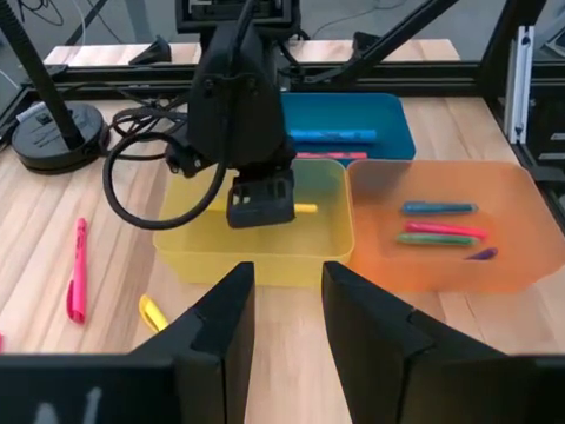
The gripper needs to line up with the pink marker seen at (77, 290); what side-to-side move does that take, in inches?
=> 7.6 left
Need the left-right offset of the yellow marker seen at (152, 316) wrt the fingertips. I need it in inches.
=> 4.4 left
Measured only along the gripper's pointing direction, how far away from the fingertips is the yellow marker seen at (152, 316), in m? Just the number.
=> 0.215
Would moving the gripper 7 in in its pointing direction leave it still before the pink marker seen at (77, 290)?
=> yes
